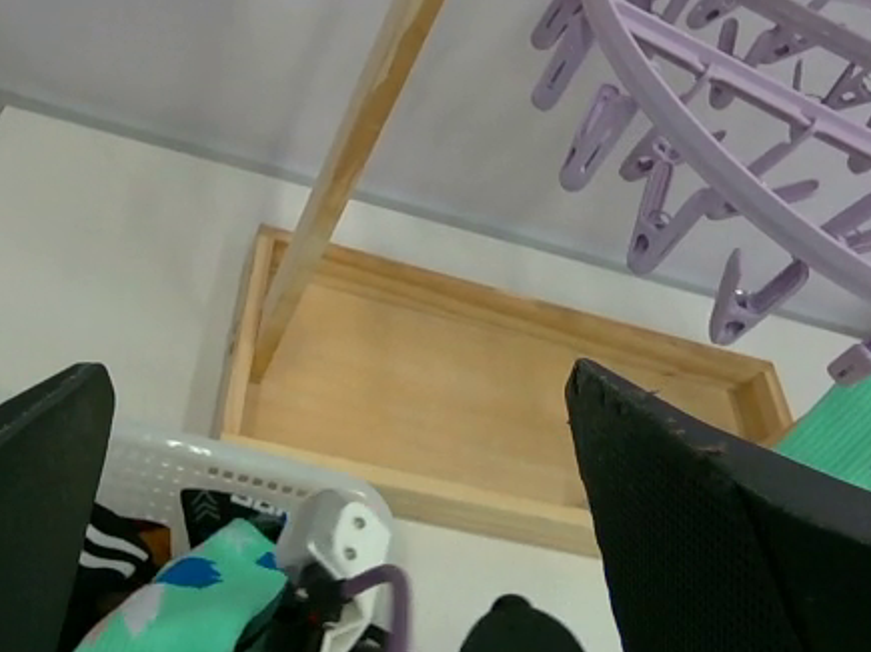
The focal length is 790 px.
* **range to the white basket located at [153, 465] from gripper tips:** 0.40 meters
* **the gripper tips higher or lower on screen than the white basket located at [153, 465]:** higher
